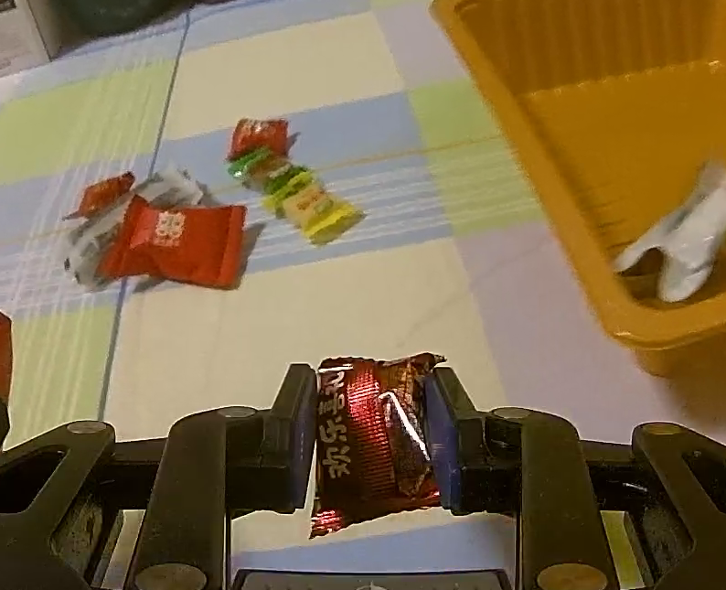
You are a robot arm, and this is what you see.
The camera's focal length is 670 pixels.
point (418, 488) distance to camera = 12.8 cm.
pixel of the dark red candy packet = (373, 434)
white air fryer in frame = No.
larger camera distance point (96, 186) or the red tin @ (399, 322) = No red tin in view.
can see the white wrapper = Yes.
